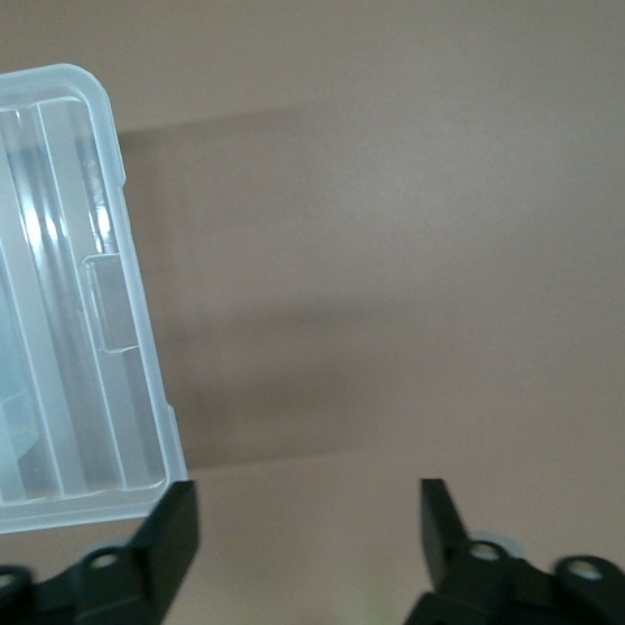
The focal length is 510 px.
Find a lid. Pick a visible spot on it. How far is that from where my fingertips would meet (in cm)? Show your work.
Where the fingertips would meet: at (308, 498), depth: about 16.4 cm
Lid: at (26, 301), depth: about 53.7 cm
Forward = object depth - fingertip depth = 53.7 - 16.4 = 37.3 cm
Right of the fingertips: about -32.8 cm
Down from the fingertips: about -7.4 cm
Total distance = sqrt(forward^2 + right^2 + down^2) = sqrt(37.3^2 + (-32.8)^2 + (-7.4)^2) = 50.2 cm
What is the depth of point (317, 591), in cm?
66.5
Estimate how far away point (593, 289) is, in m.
0.591
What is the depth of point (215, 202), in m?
0.591
